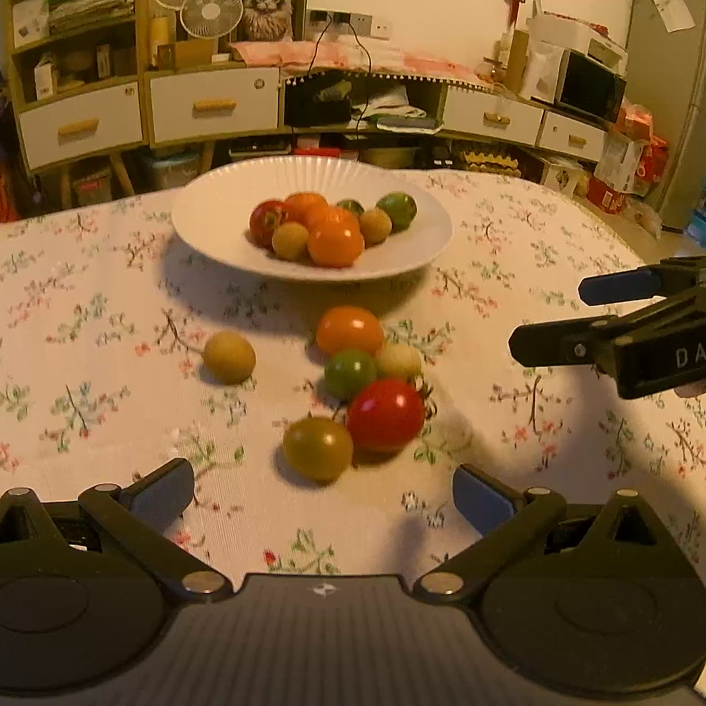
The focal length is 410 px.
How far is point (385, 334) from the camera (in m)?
0.251
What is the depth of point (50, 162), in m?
0.846
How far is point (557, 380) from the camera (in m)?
0.231
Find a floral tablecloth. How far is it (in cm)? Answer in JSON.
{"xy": [64, 353], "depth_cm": 22.1}
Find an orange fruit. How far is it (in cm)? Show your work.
Position in the image: (350, 330)
Edge pixels: (315, 333), (383, 329)
Size in the image = sqrt((383 - 315)^2 + (333 - 329)^2) = 68 px
Real size: about 3.8 cm
Depth = focal length * real size / size in the image = 410 * 3.8 / 68 = 22.9 cm
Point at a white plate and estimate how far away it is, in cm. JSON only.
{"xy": [227, 228], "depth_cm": 28.6}
